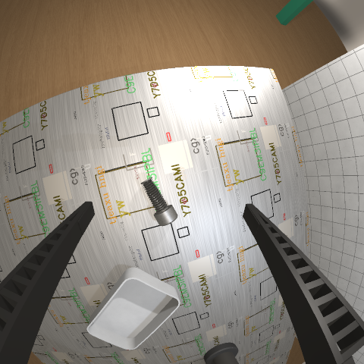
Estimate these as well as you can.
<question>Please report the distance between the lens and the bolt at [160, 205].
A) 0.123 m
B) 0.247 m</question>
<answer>B</answer>
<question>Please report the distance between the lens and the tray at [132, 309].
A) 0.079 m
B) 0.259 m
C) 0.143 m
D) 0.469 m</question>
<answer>B</answer>
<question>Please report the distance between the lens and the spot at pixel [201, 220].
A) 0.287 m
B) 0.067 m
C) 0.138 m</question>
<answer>A</answer>
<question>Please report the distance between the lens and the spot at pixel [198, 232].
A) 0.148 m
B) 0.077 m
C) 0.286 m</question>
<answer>C</answer>
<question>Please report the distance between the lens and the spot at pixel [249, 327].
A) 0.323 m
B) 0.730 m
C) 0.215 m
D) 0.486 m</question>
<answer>A</answer>
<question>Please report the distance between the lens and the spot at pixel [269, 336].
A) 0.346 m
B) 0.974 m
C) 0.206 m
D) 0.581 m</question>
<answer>A</answer>
